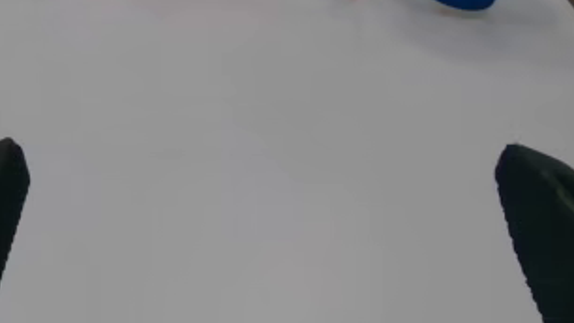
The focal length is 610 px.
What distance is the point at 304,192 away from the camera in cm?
32.6

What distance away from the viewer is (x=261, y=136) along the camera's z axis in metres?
0.35

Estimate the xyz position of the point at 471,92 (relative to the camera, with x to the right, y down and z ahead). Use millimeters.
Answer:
(123, -46, 429)

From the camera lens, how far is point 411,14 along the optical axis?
0.50 meters

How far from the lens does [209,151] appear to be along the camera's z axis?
1.106ft

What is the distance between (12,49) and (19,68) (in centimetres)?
2.1

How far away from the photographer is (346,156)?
354 mm

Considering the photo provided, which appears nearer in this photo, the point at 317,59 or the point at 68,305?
the point at 68,305

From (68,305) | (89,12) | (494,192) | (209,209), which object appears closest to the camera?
(68,305)

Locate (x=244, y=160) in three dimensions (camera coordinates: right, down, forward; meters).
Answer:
(-0.024, 0.000, 0.336)

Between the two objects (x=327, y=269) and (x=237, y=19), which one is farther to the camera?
(x=237, y=19)

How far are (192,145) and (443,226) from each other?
0.14m

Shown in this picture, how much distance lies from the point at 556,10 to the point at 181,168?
0.39 m

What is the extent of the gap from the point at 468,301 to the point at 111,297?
0.537ft

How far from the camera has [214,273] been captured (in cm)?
27.5

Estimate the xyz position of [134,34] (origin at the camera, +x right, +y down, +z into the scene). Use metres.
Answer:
(-0.105, -0.087, 0.412)

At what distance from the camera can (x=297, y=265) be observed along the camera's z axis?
0.29 meters

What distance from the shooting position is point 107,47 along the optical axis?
39.5cm

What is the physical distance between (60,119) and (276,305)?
6.47 inches

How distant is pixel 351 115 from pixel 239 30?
112 millimetres

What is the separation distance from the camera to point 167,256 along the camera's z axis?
0.28m

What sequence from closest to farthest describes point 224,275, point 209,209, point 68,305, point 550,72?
point 68,305
point 224,275
point 209,209
point 550,72
